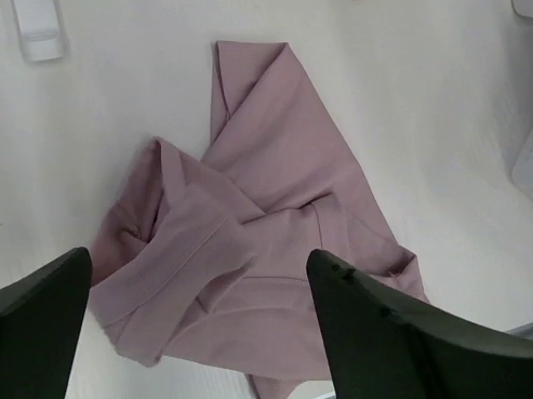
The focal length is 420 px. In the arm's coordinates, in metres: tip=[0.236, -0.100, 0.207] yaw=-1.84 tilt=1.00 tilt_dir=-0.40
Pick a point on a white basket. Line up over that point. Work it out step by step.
White basket: at (532, 173)
Going straight down, the gripper lands at: (155, 256)
Gap right in the image ≈ 0.354 m
Gap up in the image ≈ 0.084 m
Image right, in the arm's axes = (cos(yaw), sin(yaw)) = (cos(-1.84), sin(-1.84)) = (-0.266, -0.964)
Image up, in the arm's axes = (-sin(yaw), cos(yaw)) = (0.964, -0.266)
Move = gap right × image right + gap up × image up = 0.354 × (-0.266, -0.964) + 0.084 × (0.964, -0.266) = (-0.013, -0.364) m
New position = tip + move = (0.236, -0.100) + (-0.013, -0.364) = (0.223, -0.464) m
Distance to move = √((-0.013)² + (-0.364)²) = 0.364 m
Already lined up (within 0.02 m)? 0.364 ≥ 0.02, so no
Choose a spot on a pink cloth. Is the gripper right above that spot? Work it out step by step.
Pink cloth: at (204, 242)
Going straight down, the gripper lands at: (155, 256)
Gap right in the image ≈ 0.039 m
Gap up in the image ≈ 0.012 m
Image right, in the arm's axes = (cos(yaw), sin(yaw)) = (cos(-1.84), sin(-1.84)) = (-0.266, -0.964)
Image up, in the arm's axes = (-sin(yaw), cos(yaw)) = (0.964, -0.266)
Move = gap right × image right + gap up × image up = 0.039 × (-0.266, -0.964) + 0.012 × (0.964, -0.266) = (0.001, -0.041) m
New position = tip + move = (0.236, -0.100) + (0.001, -0.041) = (0.237, -0.141) m
Distance to move = √(0.001² + (-0.041)²) = 0.041 m
Lined up (within 0.02 m)? 0.041 ≥ 0.02, so no
